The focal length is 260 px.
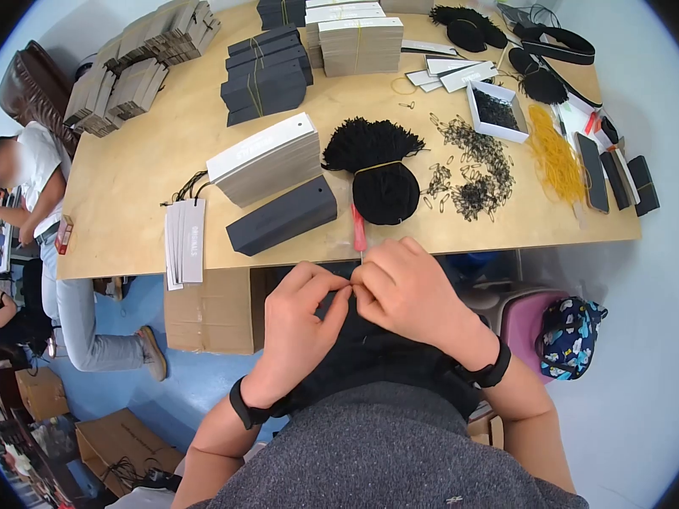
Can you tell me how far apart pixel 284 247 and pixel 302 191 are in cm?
9.0

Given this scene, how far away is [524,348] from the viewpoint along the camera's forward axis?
21.03 inches

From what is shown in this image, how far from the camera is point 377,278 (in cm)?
24.0

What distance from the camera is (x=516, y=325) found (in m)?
0.547

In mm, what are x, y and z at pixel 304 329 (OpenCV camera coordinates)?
(-32, 69, 230)

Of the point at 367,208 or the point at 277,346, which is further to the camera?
the point at 367,208

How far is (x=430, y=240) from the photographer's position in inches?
12.81

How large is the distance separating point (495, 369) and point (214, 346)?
0.779m

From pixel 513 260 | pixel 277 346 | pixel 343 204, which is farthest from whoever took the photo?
pixel 513 260

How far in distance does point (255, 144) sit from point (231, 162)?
3.3cm

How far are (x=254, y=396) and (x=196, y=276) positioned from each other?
18.8 cm

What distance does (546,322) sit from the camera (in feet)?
1.688

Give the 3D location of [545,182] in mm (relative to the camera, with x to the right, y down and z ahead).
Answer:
(344, -124, 324)

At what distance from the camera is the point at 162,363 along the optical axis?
1.024 metres

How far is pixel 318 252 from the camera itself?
13.03 inches

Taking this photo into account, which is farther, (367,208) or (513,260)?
(513,260)

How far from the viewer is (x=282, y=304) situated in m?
0.231

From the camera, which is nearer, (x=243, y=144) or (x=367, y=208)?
(x=243, y=144)

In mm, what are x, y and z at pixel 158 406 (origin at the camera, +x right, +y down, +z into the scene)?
(-1003, 827, 993)

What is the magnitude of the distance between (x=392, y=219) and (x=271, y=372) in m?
0.212

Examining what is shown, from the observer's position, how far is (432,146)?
13.59 inches

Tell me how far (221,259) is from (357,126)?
10.29 inches

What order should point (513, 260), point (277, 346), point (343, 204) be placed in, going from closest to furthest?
point (277, 346) < point (343, 204) < point (513, 260)
